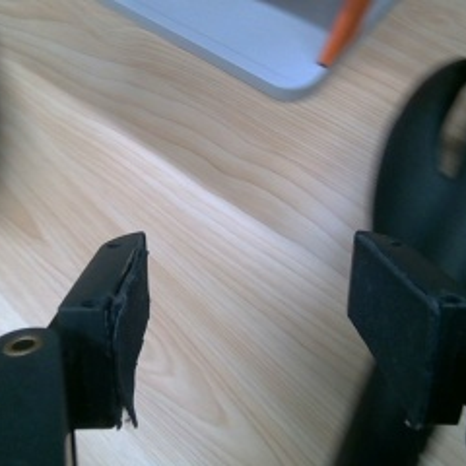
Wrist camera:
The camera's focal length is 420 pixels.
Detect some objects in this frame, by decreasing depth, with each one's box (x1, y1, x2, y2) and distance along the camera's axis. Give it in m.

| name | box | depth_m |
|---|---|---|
| gray plastic tray | [101, 0, 396, 101] | 0.293 |
| orange stick | [318, 0, 371, 68] | 0.256 |

